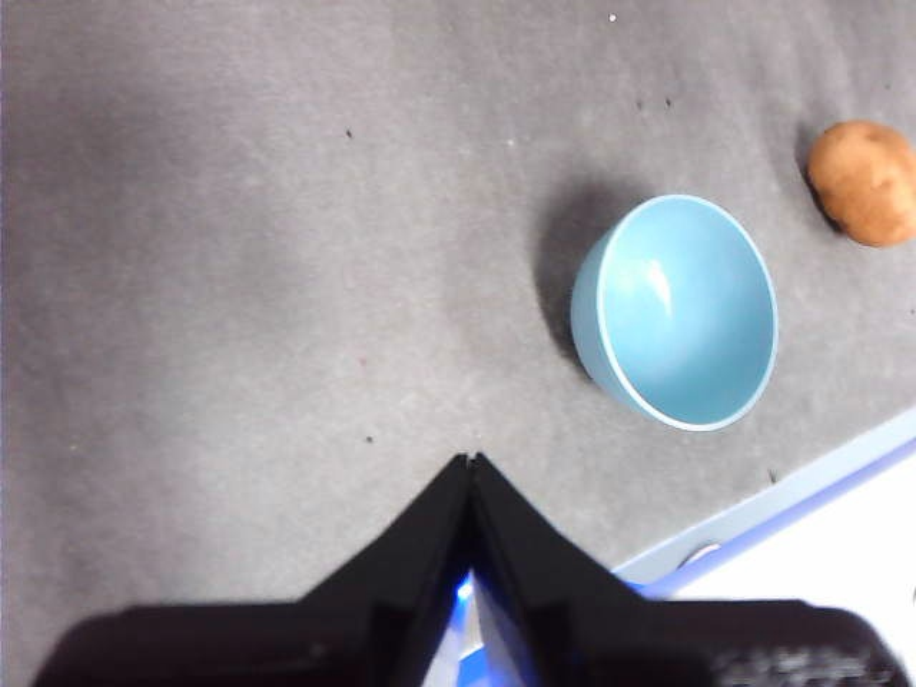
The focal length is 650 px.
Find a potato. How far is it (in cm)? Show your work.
Location: (865, 181)
Opposite edges: (860, 120), (860, 242)
Apparent size = 242 − 120 = 122 px
True size ≈ 8.2 cm
Distance = focal length × true size ÷ apparent size = 650 × 8.2 ÷ 122 = 43.7 cm
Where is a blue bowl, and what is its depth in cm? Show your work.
Location: (677, 309)
Opposite edges: (587, 254), (774, 366)
Apparent size = √((774 − 587)² + (366 − 254)²) = 218 px
True size ≈ 11.9 cm
Distance = focal length × true size ÷ apparent size = 650 × 11.9 ÷ 218 = 35.5 cm
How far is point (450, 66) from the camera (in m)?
0.347
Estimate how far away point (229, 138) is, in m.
0.293
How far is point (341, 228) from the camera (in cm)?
31.0
